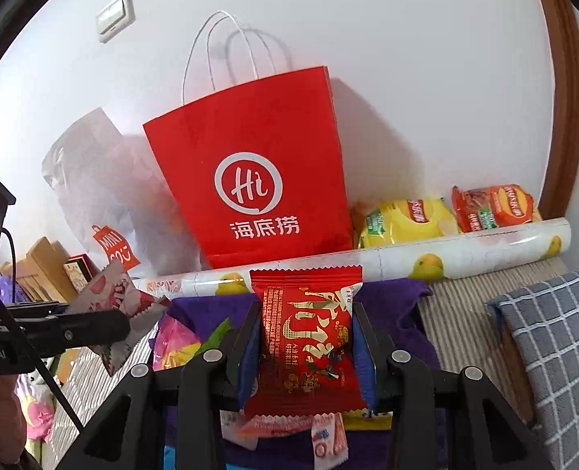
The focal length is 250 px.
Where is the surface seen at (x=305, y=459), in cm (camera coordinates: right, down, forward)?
(1.0, 20.5, 15.9)

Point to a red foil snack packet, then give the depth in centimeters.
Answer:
(306, 334), 9.8 centimeters

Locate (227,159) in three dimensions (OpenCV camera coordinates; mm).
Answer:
(-73, -87, 276)

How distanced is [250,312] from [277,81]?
8.76 inches

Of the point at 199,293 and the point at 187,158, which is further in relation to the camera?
the point at 199,293

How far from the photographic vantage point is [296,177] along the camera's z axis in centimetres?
28.1

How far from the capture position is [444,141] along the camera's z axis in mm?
334

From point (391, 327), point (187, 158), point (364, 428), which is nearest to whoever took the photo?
point (364, 428)

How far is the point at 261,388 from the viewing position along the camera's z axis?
0.09 m

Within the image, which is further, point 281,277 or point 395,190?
point 395,190

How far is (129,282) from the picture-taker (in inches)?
5.35

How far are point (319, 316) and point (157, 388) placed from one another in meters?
0.07

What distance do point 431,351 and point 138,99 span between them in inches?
21.80

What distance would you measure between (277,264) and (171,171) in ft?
0.61

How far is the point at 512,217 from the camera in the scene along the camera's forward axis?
0.29 m

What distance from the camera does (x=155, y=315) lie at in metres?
0.13

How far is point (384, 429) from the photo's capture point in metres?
0.16

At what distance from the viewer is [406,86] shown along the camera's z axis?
29.5cm
